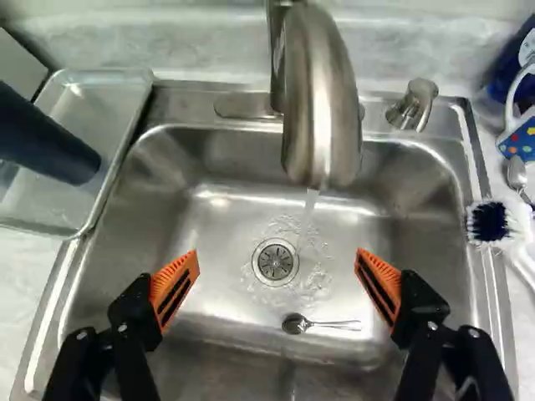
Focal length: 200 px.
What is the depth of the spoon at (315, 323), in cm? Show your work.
Actual span: about 16.0 cm
Endpoints: (282, 323), (359, 323)
Apparent span = 359 - 282 = 77 px
Distance = focal length * actual span / apparent span = 200 * 16.0 / 77 = 41.6 cm
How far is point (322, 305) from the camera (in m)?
0.429
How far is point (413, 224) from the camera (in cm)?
37.3
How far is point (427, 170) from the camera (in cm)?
32.9
